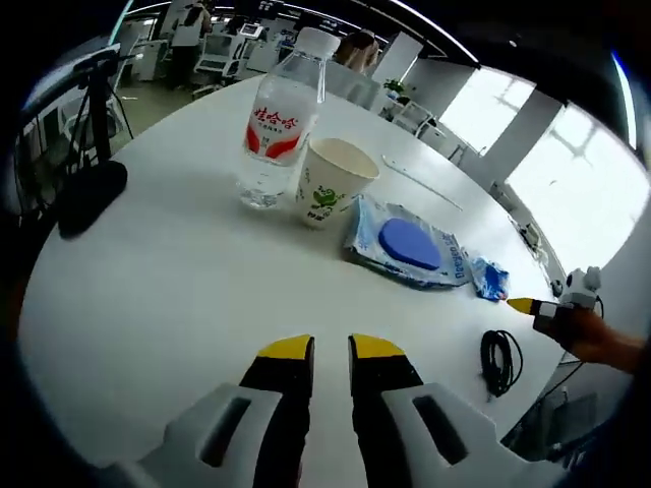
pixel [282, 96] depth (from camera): 5 inches
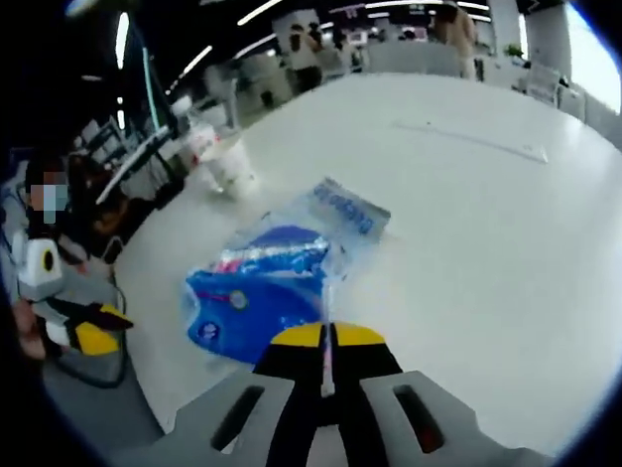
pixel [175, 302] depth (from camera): 8 inches
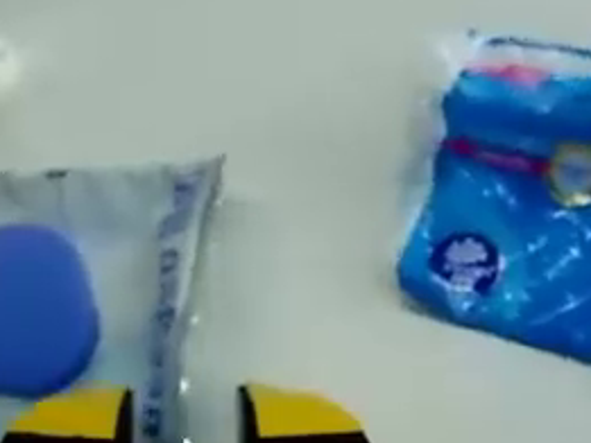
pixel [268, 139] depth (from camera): 7 inches
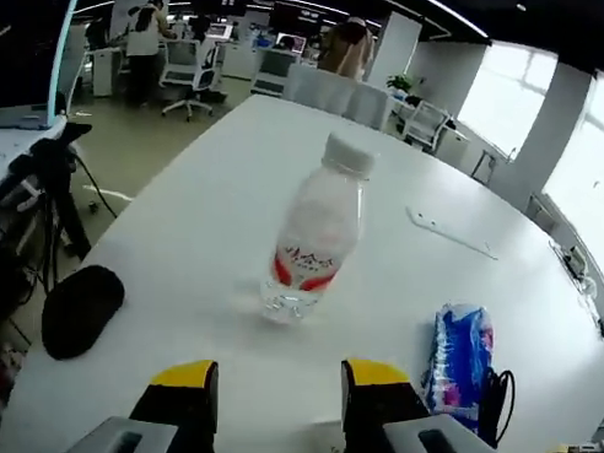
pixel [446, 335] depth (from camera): 10 inches
